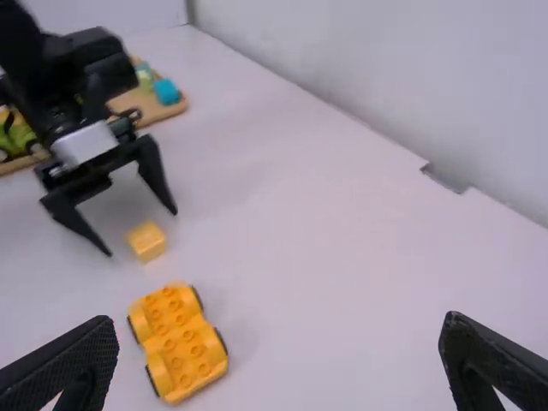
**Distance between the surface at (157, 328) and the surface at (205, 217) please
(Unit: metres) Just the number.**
0.150

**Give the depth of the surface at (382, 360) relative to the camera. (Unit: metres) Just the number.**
0.292

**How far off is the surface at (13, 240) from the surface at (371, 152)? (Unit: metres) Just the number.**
0.470

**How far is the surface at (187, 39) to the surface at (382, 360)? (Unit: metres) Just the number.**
0.787

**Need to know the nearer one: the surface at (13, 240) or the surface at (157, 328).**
surface at (157, 328)

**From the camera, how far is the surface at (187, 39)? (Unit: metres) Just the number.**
0.788

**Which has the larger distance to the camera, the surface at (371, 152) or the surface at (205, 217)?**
surface at (371, 152)

